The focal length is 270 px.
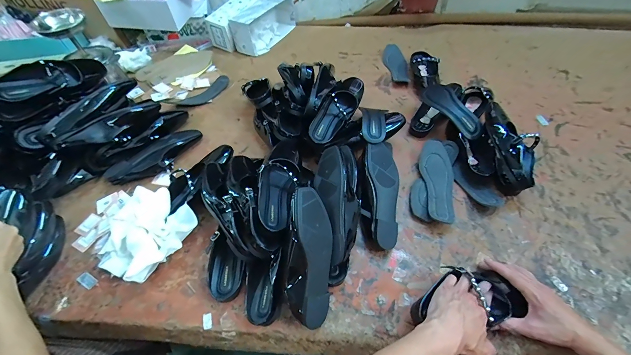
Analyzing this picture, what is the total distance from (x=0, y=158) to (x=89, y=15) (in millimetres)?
658

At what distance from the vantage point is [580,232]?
581 millimetres

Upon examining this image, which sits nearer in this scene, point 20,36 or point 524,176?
point 524,176

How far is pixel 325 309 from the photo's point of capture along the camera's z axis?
476 millimetres

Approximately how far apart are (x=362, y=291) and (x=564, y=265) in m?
0.405

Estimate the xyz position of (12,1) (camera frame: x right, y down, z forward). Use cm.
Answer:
(-111.5, -65.0, 100.2)

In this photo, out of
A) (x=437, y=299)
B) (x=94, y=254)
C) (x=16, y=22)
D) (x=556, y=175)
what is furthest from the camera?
(x=16, y=22)

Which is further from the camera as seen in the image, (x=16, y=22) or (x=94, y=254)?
(x=16, y=22)

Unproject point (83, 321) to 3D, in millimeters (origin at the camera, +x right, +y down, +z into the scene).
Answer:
(-427, 266, 501)

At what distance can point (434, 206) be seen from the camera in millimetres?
608

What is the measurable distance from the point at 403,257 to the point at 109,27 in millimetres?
1275

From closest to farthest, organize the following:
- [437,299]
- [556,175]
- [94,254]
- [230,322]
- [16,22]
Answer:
[437,299] < [230,322] < [94,254] < [556,175] < [16,22]

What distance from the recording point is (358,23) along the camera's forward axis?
118.3 centimetres

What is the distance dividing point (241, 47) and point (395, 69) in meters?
0.577

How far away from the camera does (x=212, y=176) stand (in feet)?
1.966

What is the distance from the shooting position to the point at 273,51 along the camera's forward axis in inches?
41.22

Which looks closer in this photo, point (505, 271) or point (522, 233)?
point (505, 271)

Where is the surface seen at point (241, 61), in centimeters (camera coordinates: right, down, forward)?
(-27.6, -43.3, 101.8)

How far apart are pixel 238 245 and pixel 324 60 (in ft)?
2.662

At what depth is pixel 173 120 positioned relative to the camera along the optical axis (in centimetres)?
74.7

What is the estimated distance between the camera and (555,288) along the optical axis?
517 millimetres

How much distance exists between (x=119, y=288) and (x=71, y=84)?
54.1cm

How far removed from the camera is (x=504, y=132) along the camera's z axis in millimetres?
630
